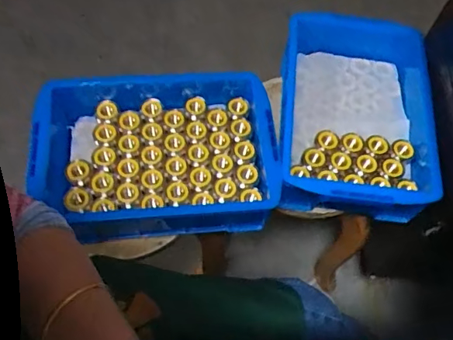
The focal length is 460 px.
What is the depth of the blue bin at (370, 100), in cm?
78.3
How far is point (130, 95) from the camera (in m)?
0.67
